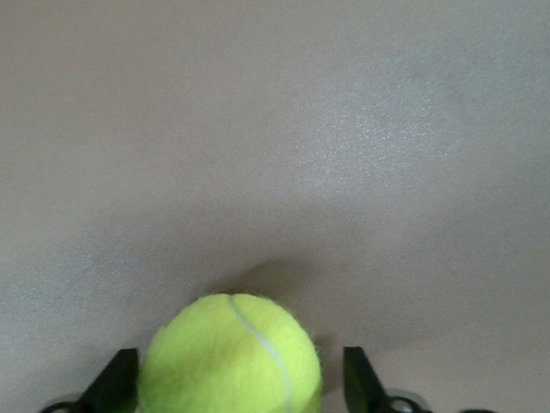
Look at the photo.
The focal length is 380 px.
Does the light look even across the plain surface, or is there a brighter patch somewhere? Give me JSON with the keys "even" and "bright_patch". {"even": false, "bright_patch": "a soft sheen toward the upper right"}
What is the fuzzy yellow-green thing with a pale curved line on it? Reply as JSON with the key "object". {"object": "tennis ball"}
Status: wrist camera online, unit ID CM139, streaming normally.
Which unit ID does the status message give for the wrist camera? The wrist camera's unit ID is CM139.
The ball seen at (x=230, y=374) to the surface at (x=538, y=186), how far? 15.8 centimetres
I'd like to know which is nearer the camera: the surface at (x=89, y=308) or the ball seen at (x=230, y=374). the ball seen at (x=230, y=374)
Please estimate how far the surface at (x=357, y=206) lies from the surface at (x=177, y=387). 10.7 centimetres
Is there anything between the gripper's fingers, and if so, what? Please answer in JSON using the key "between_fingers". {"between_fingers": "tennis ball"}
